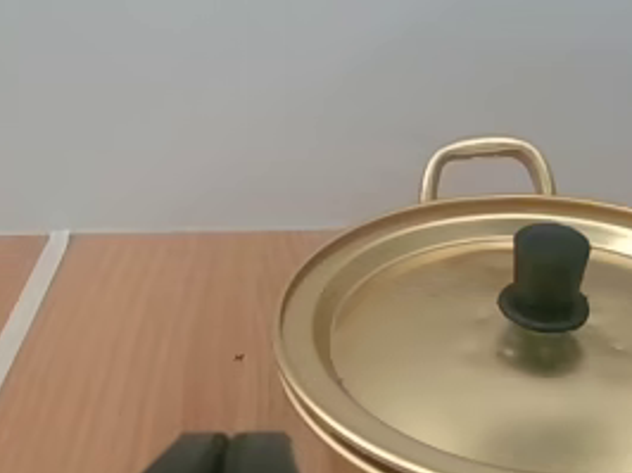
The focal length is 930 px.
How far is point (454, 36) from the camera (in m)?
0.449
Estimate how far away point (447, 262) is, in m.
0.333
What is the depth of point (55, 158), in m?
0.479
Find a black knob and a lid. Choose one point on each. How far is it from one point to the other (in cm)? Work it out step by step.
Black knob: pixel (542, 300), depth ~ 27.8 cm
Lid: pixel (504, 348), depth ~ 27.3 cm
Offset across the image ~ 1.8 cm
Depth offset = 27.8 - 27.3 = 0.5 cm
Total distance = sqrt(offset across the image**2 + depth offset**2) = sqrt(1.8**2 + 0.5**2) = 1.9 cm
